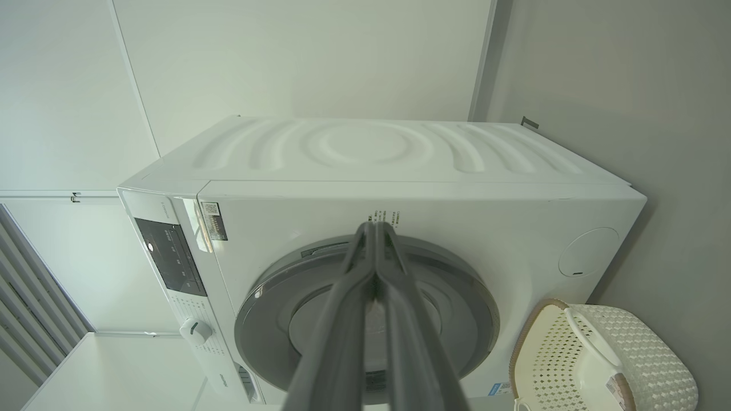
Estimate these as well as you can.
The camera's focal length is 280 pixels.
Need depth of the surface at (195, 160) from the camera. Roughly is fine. 42 cm
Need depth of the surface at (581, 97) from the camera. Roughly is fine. 56 cm
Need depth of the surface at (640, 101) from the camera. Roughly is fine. 44 cm
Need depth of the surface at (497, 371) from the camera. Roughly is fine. 64 cm
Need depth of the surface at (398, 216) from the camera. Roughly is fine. 38 cm
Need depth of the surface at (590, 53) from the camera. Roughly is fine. 53 cm
